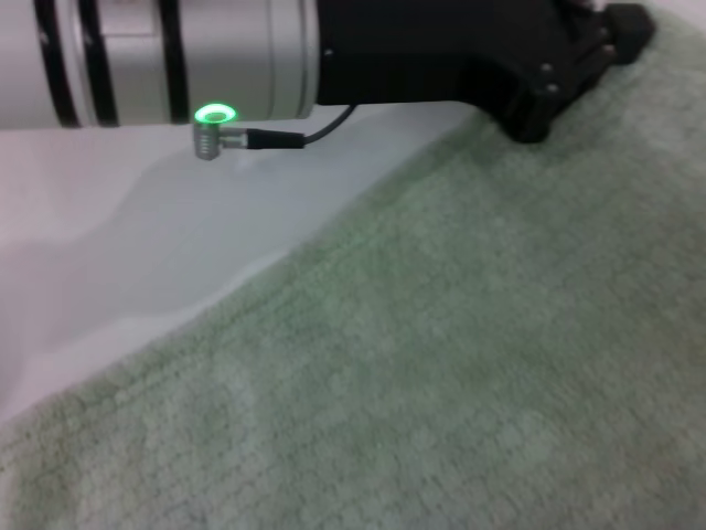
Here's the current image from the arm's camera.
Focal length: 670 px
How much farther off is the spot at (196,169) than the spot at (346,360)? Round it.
4 inches.
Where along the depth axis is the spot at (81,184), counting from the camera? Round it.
15 inches.
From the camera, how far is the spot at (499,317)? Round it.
10 inches.
